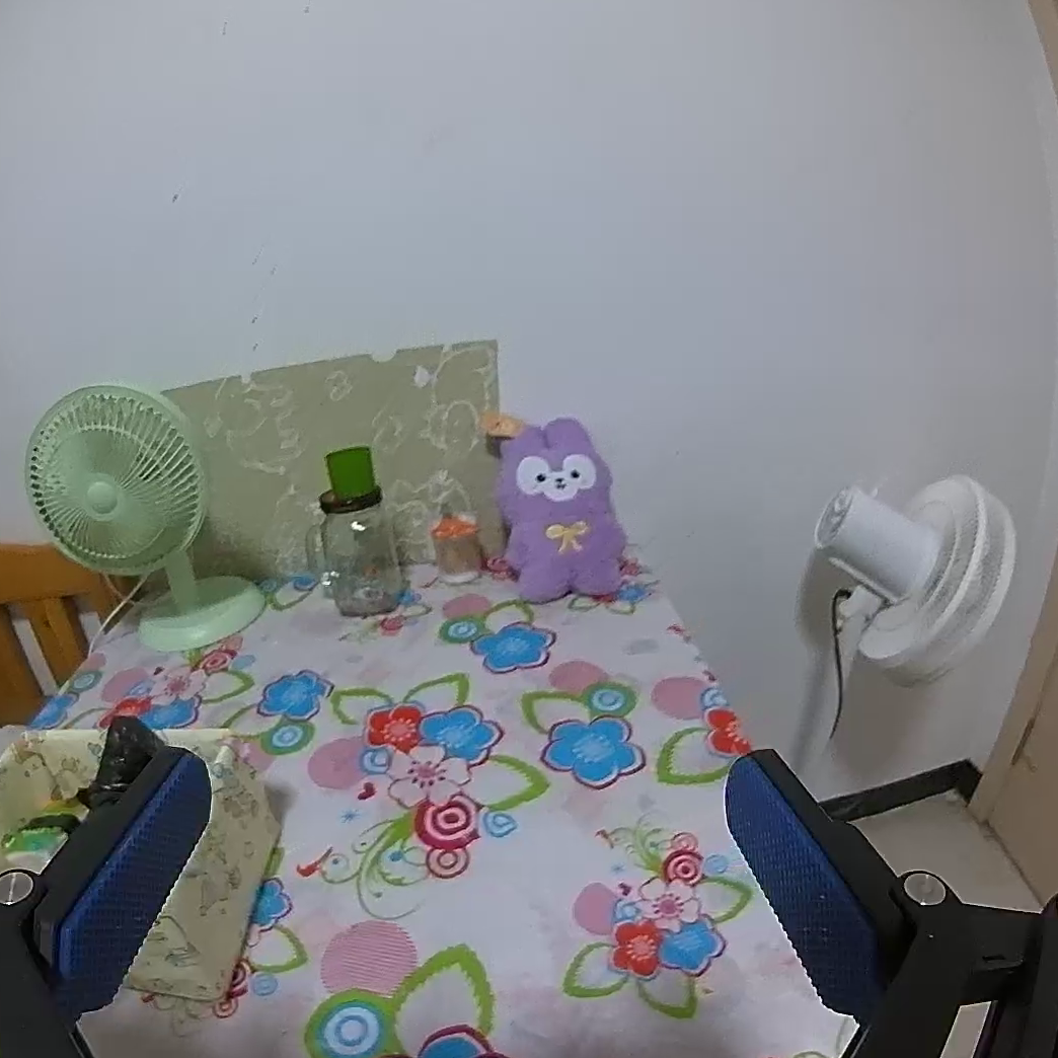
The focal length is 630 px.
I'm about to grab the purple plush at (552, 492). How wide is it?
Approximately 12.0 centimetres

What distance separates the flowered cloth at (519, 972) from the white fan at (929, 570)?
Approximately 66.1 centimetres

How far does the camera sit from the white fan at (929, 570)?
Approximately 60.8 centimetres

Distance, the purple plush at (552, 492) to the yellow cartoon-print fabric box at (193, 945)?
Approximately 56.0 centimetres

